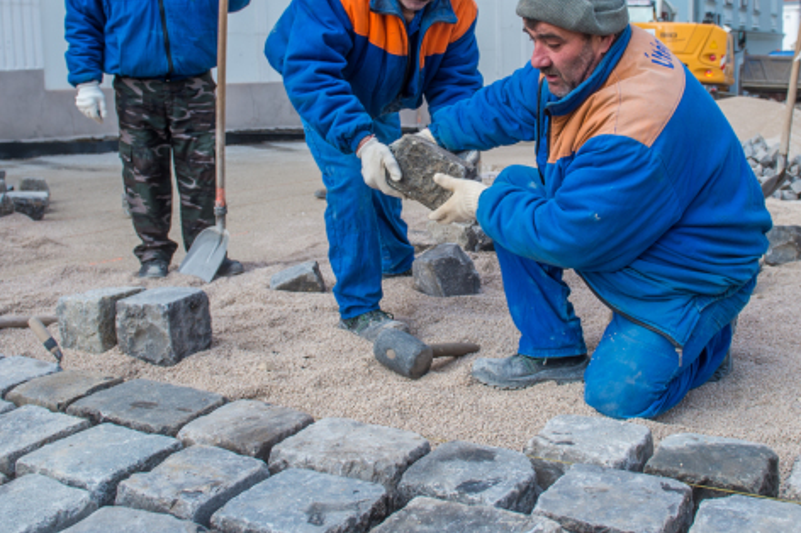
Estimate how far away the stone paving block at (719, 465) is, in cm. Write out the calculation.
Endpoints: (646, 463), (779, 481)
Actual size: about 28.2 cm
Apparent size = sqrt((779 - 646)^2 + (481 - 463)^2) = 134 px
Focal length: about 880 px
Distance = focal length * actual size / apparent size = 880 * 28.2 / 134 = 185.2 cm
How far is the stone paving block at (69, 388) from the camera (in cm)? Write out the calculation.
Endpoints: (16, 405), (116, 377)
Actual size: about 27.8 cm
Apparent size = sqrt((116 - 16)^2 + (405 - 377)^2) = 104 px
Distance = focal length * actual size / apparent size = 880 * 27.8 / 104 = 235.2 cm
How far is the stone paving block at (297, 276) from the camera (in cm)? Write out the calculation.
Endpoints: (270, 280), (324, 281)
Actual size: about 22.3 cm
Apparent size = sqrt((324 - 270)^2 + (281 - 280)^2) = 54 px
Distance = focal length * actual size / apparent size = 880 * 22.3 / 54 = 363.4 cm
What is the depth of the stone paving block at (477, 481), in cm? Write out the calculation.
Endpoints: (398, 482), (540, 491)
Actual size: about 29.4 cm
Apparent size = sqrt((540 - 398)^2 + (491 - 482)^2) = 142 px
Distance = focal length * actual size / apparent size = 880 * 29.4 / 142 = 182.2 cm
